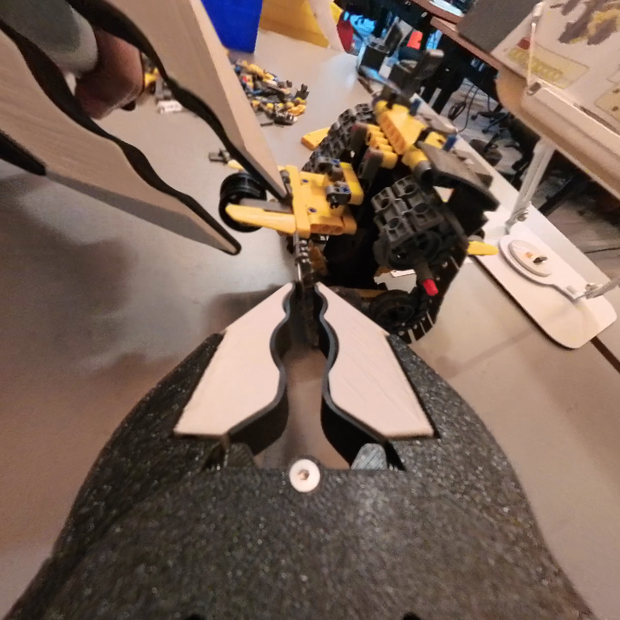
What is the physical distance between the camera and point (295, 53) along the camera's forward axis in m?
0.552

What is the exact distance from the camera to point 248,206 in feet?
0.478

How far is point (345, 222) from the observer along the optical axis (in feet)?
0.517

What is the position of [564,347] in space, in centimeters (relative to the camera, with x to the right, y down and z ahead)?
(27.2, 4.0, 27.8)

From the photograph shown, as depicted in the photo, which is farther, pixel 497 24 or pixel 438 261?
pixel 497 24

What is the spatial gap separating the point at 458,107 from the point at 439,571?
7.246 feet

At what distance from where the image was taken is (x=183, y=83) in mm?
84

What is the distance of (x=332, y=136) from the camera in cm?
20.1

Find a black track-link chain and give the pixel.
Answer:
[343,137]

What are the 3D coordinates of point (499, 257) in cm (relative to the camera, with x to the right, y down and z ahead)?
(24.3, -6.8, 33.4)

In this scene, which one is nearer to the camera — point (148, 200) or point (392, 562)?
point (392, 562)

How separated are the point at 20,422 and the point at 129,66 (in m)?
0.183

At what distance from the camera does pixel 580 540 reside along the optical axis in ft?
0.568

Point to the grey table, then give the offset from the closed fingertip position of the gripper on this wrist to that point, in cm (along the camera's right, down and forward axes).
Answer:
[100, 302], offset (-13.8, 0.9, 1.9)

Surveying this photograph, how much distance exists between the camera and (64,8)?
9.5 cm

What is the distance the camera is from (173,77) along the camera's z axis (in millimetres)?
83

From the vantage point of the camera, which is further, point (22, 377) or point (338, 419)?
point (22, 377)

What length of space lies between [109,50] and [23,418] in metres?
0.180

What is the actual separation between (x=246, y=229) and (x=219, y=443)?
0.136 m
